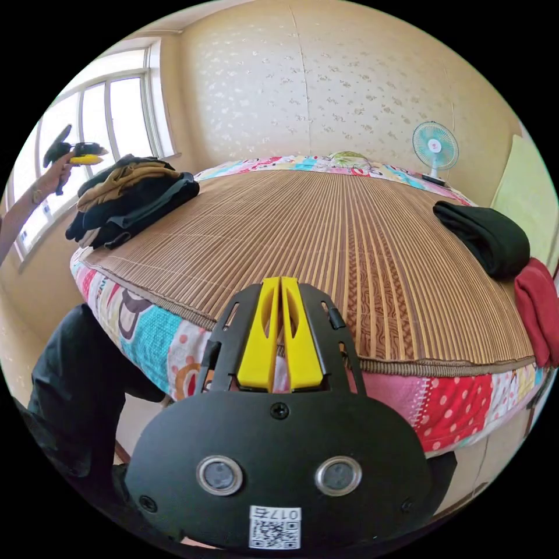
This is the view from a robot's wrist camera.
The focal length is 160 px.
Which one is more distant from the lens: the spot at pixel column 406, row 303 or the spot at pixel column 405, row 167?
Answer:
the spot at pixel column 405, row 167
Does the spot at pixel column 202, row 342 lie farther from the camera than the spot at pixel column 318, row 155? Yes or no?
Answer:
no
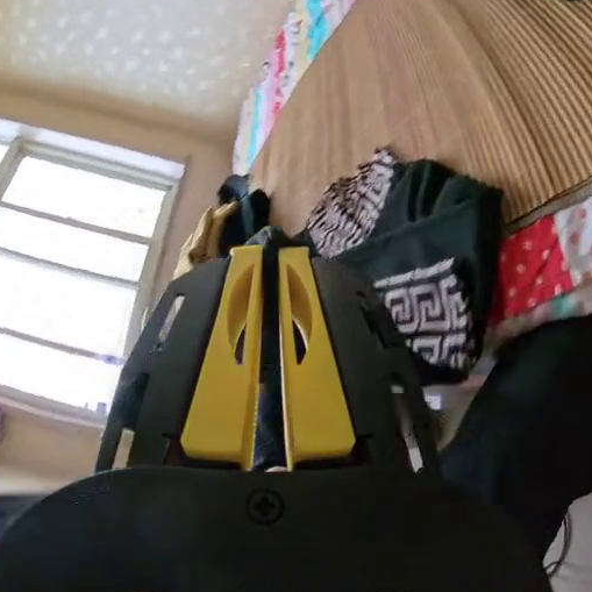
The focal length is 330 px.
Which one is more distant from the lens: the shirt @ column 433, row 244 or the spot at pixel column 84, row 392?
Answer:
the spot at pixel column 84, row 392
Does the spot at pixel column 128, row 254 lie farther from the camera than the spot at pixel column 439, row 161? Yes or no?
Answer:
yes
